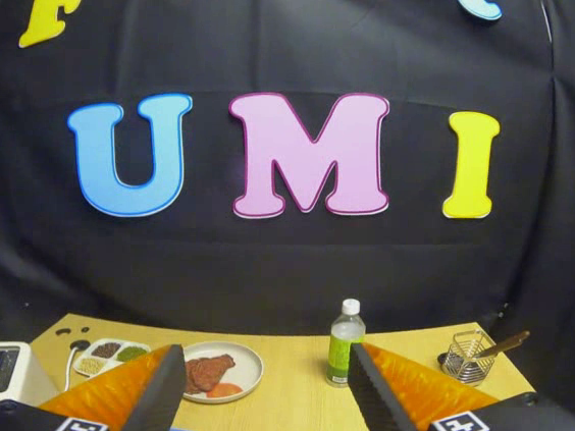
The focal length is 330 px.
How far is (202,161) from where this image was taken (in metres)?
0.720

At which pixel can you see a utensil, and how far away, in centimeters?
(469, 354), 51.6 centimeters

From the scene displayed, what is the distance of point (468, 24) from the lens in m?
0.620

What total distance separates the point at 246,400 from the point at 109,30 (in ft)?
3.377

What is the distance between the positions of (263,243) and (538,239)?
2.500 feet

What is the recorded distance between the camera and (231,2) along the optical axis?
0.638m

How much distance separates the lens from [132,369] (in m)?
0.112

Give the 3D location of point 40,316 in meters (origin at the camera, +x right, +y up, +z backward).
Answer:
(-0.793, -0.376, -0.816)

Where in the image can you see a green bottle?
[345,344]

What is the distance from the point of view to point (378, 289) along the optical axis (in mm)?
785

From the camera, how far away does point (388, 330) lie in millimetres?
813

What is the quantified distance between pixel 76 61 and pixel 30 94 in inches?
7.50

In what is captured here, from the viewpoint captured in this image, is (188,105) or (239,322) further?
(239,322)

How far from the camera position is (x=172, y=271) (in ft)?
2.556

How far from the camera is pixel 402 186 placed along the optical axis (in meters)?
0.728

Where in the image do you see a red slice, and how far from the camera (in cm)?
(218,371), 57.8 cm

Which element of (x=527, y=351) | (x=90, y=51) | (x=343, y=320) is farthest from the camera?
(x=527, y=351)

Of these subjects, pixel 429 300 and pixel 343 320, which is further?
pixel 429 300

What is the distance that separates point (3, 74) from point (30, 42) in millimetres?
147

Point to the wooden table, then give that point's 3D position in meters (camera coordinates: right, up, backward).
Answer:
(301,427), at (0.028, -0.398, -0.444)

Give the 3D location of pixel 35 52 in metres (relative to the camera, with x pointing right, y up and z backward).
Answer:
(-0.733, 0.559, -0.655)
